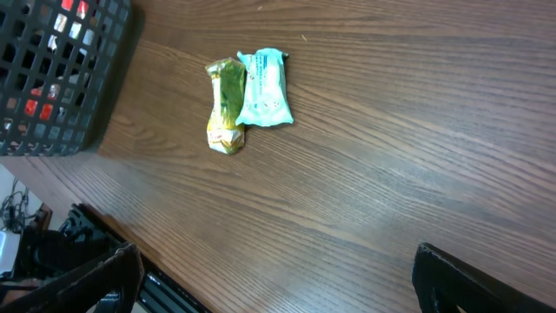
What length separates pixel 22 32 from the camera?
1.357ft

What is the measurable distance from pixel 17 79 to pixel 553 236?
0.71m

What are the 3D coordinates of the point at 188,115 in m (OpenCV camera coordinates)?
(-0.155, -0.071, 0.500)

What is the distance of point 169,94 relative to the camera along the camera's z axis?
52.6 cm

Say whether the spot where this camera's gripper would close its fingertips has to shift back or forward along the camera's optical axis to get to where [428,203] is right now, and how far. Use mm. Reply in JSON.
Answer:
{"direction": "forward", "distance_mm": 233}

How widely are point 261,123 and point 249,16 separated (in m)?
0.20

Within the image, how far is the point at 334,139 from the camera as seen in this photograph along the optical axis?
386mm

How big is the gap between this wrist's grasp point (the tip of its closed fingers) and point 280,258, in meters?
0.32

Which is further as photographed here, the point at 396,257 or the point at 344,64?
the point at 344,64

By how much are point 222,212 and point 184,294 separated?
0.14 meters

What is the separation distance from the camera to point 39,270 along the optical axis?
1.277 ft

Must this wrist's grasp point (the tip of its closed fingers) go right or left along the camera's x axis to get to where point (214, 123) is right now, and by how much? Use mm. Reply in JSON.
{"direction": "left", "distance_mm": 89}

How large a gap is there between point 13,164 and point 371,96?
89.1 cm

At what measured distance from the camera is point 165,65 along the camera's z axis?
1.774 feet

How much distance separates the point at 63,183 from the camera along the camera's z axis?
626 mm

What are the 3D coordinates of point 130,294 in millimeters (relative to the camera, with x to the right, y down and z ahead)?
(-47, 45, 90)

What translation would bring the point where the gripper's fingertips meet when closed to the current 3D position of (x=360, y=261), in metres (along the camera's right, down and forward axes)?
(0.107, 0.098, 0.256)

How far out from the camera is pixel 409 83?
1.163 feet

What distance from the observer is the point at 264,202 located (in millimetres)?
417

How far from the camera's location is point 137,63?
0.57m

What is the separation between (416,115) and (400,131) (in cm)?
2.8

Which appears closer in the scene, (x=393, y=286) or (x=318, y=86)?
(x=393, y=286)

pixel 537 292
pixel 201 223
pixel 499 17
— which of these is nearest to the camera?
pixel 537 292

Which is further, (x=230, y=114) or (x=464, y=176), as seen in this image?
(x=230, y=114)

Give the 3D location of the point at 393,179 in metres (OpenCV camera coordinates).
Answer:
(0.147, 0.030, 0.348)

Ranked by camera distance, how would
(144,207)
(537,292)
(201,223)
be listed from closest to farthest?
(537,292)
(201,223)
(144,207)

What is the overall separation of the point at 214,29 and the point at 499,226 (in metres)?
0.50
